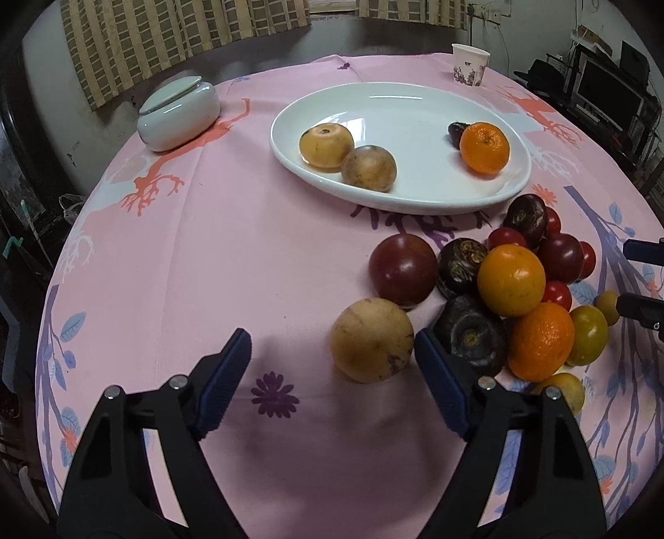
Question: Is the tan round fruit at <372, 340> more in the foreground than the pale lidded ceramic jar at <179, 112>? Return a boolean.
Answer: true

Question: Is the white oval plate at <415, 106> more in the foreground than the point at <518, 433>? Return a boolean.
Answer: false

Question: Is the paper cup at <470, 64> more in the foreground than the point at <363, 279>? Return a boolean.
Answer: false

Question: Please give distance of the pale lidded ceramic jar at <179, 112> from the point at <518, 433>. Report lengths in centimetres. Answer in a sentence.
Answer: The direct distance between the pale lidded ceramic jar at <179, 112> and the point at <518, 433> works out to 47.0 centimetres.

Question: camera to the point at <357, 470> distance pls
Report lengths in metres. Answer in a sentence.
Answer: The camera is separated from the point at <357, 470> by 0.097 metres.

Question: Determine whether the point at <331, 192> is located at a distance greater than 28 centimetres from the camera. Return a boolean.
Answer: false

